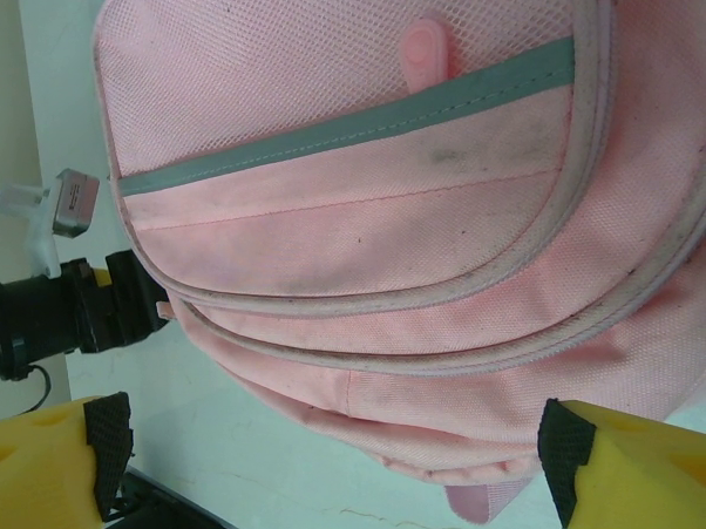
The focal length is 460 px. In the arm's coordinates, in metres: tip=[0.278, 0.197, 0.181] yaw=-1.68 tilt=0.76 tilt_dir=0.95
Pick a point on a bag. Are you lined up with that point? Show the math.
Bag: at (381, 209)
Going straight down, the gripper lands at: (470, 343)
Offset right in the image: about -0.023 m
Offset up in the image: about 0.042 m
Image right, in the arm's axes = (cos(yaw), sin(yaw)) = (cos(-1.68), sin(-1.68)) = (-0.109, -0.994)
Image up, in the arm's axes = (-sin(yaw), cos(yaw)) = (0.994, -0.109)
Move = offset right * image right + offset up * image up = -0.023 * (-0.109, -0.994) + 0.042 * (0.994, -0.109) = (0.044, 0.018) m
Goal = tip + move = (0.278, 0.197) + (0.044, 0.018) = (0.322, 0.215) m
Length of the move = sqrt(0.044^2 + 0.018^2) = 0.048 m
Lined up (within 0.02 m)? 0.048 >= 0.02, so no
